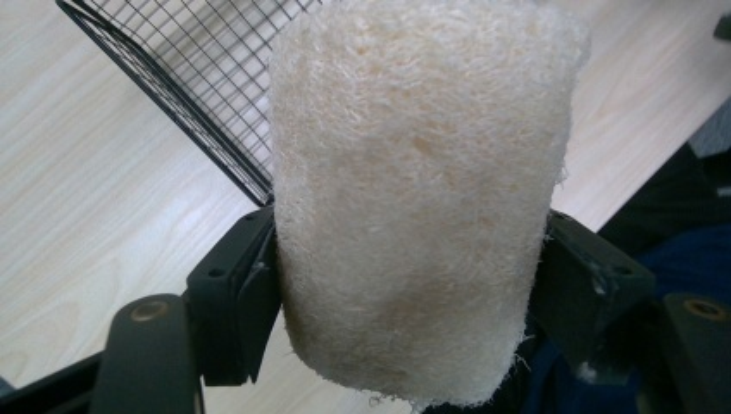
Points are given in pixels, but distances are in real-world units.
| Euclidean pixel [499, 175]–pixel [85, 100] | 302 mm |
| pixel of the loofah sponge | [418, 199] |
